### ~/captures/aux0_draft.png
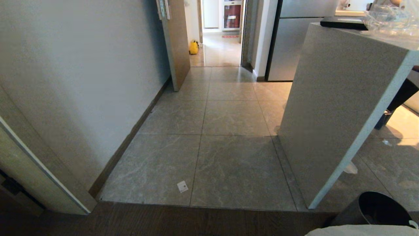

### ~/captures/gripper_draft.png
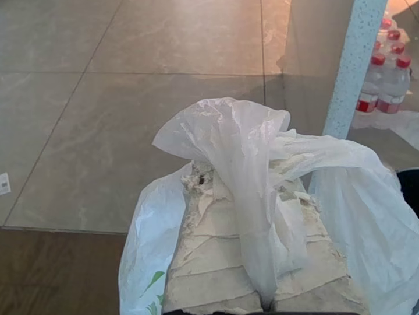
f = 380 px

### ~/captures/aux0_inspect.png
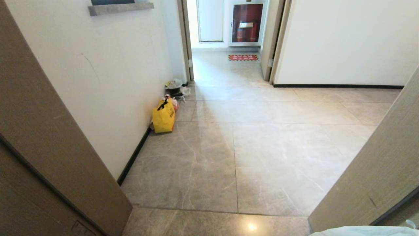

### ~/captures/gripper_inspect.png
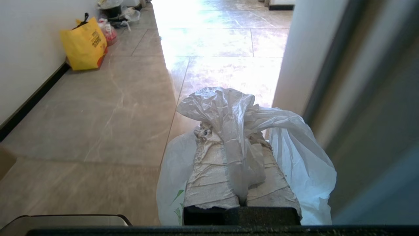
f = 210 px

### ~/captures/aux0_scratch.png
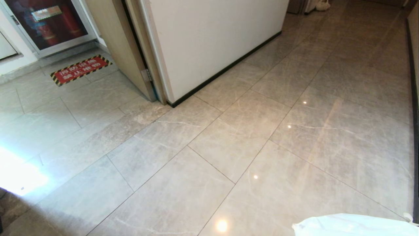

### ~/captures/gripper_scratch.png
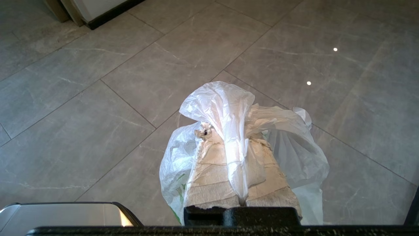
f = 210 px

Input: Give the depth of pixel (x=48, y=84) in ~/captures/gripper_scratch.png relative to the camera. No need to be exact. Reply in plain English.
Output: That's 3 ft.
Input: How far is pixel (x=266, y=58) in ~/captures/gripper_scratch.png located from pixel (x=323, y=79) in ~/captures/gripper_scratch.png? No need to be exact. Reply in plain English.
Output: ~1 ft
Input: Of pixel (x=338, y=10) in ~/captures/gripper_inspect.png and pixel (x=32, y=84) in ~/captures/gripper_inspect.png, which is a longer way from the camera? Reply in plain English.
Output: Pixel (x=32, y=84) in ~/captures/gripper_inspect.png.
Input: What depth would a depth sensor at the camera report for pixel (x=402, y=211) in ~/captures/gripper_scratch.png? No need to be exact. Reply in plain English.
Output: Maybe 2 ft.
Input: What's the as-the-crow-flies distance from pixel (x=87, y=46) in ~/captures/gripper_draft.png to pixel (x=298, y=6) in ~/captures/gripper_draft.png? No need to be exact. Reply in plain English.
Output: Around 3 ft.
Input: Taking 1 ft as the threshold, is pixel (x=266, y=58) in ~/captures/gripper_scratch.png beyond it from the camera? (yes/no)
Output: yes
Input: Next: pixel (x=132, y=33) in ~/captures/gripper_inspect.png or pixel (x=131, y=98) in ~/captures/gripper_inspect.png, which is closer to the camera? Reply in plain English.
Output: Pixel (x=131, y=98) in ~/captures/gripper_inspect.png is nearer.
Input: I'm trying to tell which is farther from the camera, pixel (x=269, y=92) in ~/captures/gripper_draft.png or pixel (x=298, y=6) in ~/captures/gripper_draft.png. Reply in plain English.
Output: Pixel (x=269, y=92) in ~/captures/gripper_draft.png, it's more distant.
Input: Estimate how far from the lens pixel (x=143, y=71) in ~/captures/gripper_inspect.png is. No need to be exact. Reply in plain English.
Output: The depth is 4 ft.
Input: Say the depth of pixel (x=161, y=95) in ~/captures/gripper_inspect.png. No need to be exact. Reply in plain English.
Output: I'd say 4 ft.
